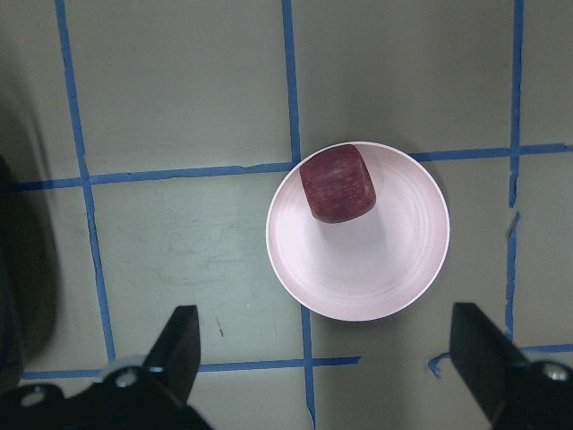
To be level with the apple, the gripper must still advance 23.8 cm.
Seen from the wrist camera, the apple sits off the gripper axis vertically, at 1.8 cm up.
To reach the apple, the hand has to go right.
